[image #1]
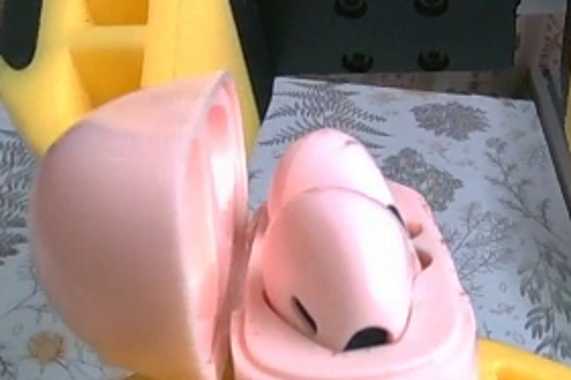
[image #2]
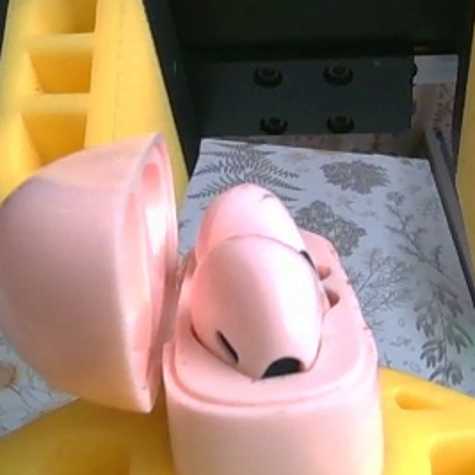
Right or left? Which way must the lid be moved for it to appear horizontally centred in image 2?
right

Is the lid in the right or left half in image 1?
left

